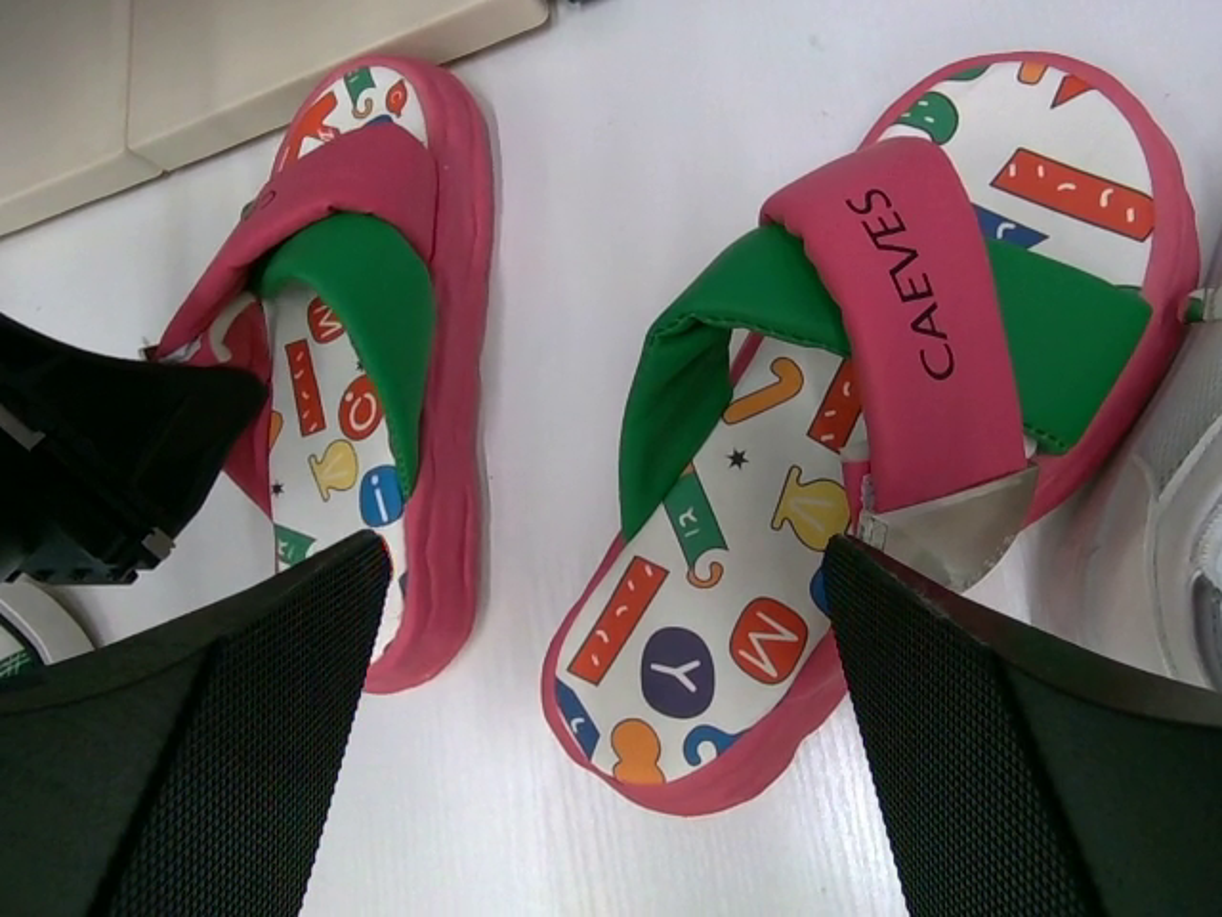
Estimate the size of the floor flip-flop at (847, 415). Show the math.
Physical size ≈ 23.8 cm
Edge pixels: (545, 707), (1153, 121)
Size in pixels = √((1153 − 545)² + (707 − 121)²) = 844 px
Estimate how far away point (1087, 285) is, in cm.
18.1
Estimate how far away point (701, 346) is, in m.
0.191
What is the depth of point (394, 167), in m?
0.261
